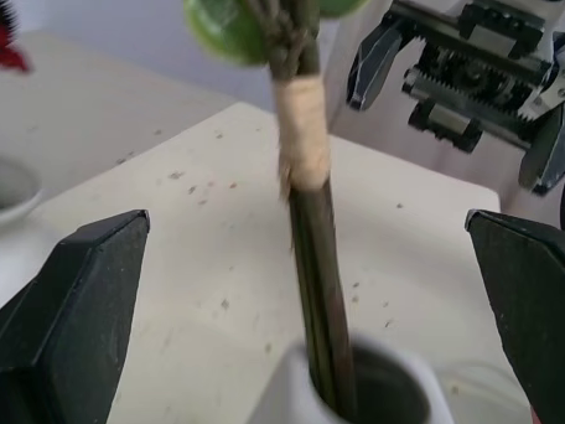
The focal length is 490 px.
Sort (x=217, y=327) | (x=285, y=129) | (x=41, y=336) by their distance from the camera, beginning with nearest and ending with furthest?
(x=41, y=336) → (x=285, y=129) → (x=217, y=327)

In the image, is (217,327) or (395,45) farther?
(217,327)

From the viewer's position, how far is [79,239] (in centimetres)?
7.8

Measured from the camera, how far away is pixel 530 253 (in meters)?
0.083

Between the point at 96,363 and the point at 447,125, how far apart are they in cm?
21.3

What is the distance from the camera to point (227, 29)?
123 mm

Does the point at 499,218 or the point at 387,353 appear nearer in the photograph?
the point at 499,218

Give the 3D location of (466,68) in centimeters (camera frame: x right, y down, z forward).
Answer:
(8.5, -6.7, 22.8)

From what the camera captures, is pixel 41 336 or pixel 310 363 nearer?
pixel 41 336

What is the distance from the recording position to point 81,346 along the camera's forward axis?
6.7cm

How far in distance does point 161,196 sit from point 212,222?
59 millimetres

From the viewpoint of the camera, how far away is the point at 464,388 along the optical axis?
33.9cm

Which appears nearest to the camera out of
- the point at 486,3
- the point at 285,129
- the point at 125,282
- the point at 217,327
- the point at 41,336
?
the point at 41,336

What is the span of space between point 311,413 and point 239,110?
650 millimetres

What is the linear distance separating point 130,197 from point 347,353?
347 millimetres

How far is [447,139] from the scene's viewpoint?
251 mm

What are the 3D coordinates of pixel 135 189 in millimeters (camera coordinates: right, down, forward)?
(-138, -22, 455)

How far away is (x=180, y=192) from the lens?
0.470 meters

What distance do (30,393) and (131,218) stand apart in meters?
0.040

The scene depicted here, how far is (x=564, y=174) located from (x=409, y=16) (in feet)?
0.329

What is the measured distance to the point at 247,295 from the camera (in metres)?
0.360

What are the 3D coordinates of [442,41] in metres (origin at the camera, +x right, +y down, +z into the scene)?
(0.074, -0.079, 0.225)

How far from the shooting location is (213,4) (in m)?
0.122
